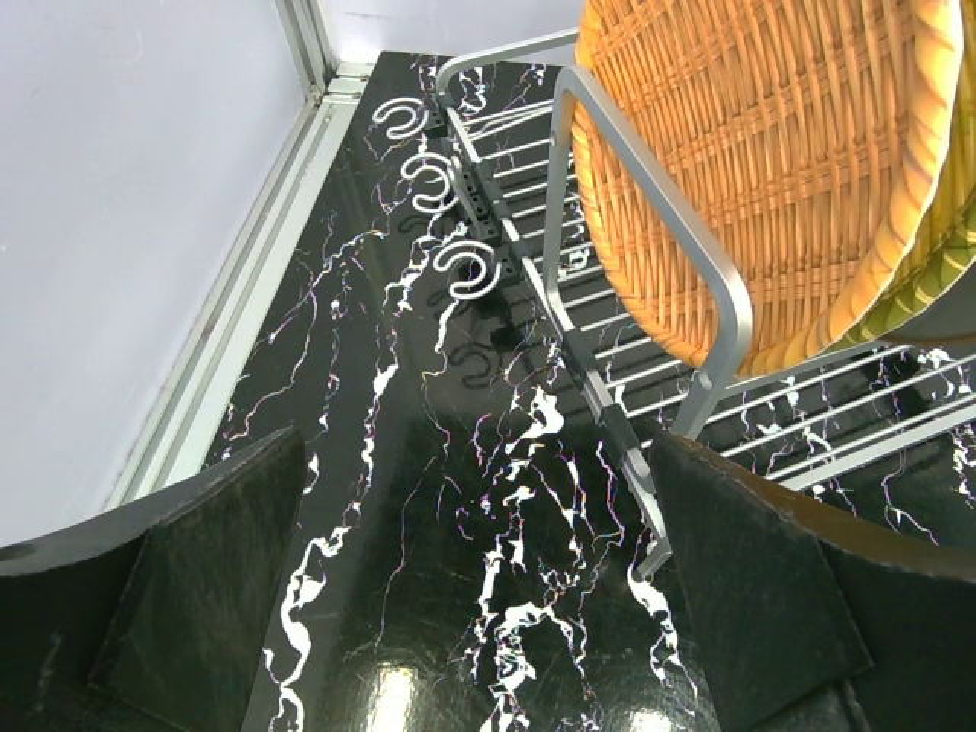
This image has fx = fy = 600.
I need to know whether the metal frame rail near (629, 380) is less than 17 centimetres from the hand's fingertips. Return a boolean.
Answer: False
How far ahead of the fingertips, in the direction they point, is the orange woven plate near (795, 115)? I need it in cm. Roughly is fine. Don't use digits.
Answer: Nine centimetres.
How far is the orange woven plate near (795, 115) laterally from where the fingertips are? I need it in cm. Roughly is fine. Don't use digits.
Answer: Right nine centimetres.
